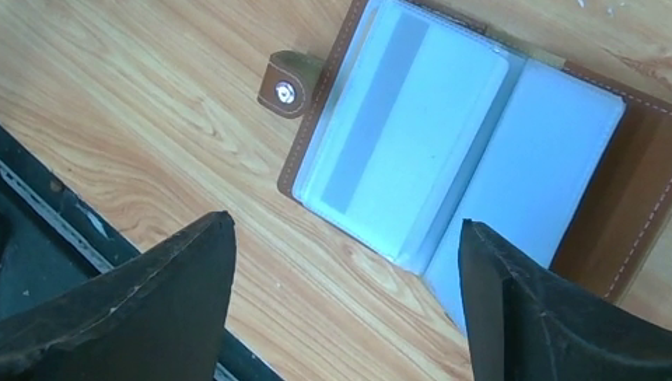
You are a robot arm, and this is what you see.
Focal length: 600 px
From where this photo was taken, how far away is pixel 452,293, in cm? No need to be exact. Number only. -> 23
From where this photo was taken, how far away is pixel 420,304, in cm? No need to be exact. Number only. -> 25
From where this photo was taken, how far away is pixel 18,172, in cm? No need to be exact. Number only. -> 37
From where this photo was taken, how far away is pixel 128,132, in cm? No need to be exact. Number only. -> 32
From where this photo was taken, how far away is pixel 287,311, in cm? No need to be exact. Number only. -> 29
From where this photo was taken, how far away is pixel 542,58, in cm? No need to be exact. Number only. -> 22
